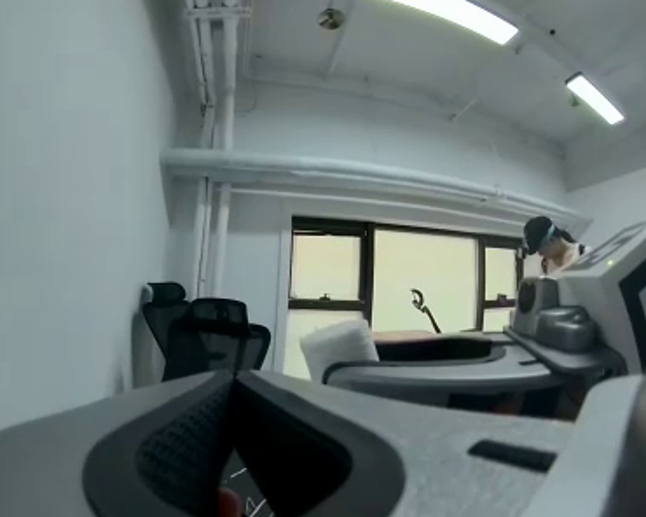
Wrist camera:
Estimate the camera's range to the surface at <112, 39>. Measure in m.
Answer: 0.698
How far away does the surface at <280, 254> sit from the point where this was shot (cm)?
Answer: 252.5
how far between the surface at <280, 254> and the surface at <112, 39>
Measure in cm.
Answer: 211.9
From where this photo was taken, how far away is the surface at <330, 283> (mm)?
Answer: 2951
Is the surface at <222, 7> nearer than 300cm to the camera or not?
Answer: Yes.
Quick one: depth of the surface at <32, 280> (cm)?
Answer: 48.9
